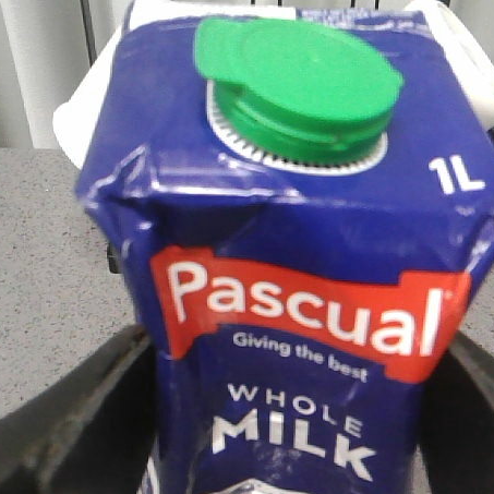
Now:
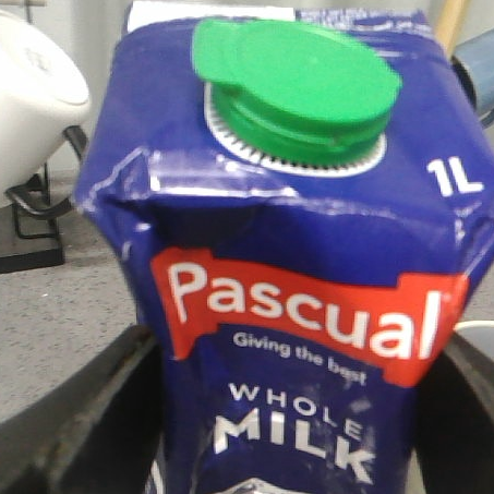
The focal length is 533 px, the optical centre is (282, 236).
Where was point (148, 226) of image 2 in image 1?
moved
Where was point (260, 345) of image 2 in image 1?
moved
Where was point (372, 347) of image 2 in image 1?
moved
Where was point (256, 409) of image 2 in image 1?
moved
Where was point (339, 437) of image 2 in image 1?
moved
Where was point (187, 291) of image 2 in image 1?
moved
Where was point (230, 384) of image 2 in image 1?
moved
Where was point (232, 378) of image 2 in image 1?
moved
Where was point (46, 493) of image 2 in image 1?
on the gripper
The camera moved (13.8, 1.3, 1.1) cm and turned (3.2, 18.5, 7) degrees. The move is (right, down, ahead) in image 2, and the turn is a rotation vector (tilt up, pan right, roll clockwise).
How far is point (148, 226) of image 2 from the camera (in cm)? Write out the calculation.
Same point in image 1: it moved, so can't triangulate
Depth by eye ≈ 7.5 cm
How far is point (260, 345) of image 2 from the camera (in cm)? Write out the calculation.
Same point in image 1: it moved, so can't triangulate
Depth by eye ≈ 8.9 cm
